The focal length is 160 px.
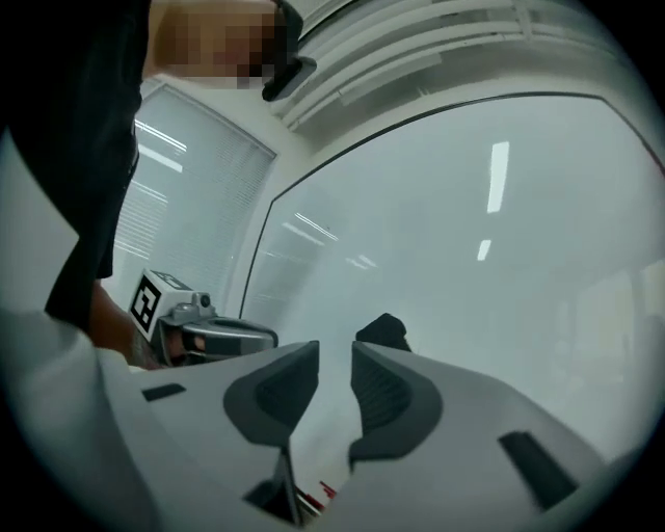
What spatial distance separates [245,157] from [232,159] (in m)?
0.108

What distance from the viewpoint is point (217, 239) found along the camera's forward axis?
82.6 cm

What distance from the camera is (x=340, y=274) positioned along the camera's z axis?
29.0cm

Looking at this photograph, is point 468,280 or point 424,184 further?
point 424,184

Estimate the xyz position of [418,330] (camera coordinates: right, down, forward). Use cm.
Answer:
(10.7, 8.2, 17.8)

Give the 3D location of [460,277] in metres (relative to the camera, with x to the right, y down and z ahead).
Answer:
(0.155, 0.014, 0.162)

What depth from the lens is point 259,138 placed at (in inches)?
37.29

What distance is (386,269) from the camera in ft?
0.766

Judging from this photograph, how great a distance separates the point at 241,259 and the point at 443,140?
1091 mm

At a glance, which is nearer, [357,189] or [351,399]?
[351,399]

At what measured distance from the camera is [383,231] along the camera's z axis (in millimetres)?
256

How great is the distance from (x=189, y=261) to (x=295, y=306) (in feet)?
2.699

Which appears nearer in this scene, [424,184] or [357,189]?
[424,184]

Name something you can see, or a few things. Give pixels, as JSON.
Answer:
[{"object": "eraser", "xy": [382, 331]}]

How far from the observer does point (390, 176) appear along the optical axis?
0.279 m

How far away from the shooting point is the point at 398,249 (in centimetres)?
22.9

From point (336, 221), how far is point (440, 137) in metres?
0.283

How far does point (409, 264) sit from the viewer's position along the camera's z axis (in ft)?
0.692
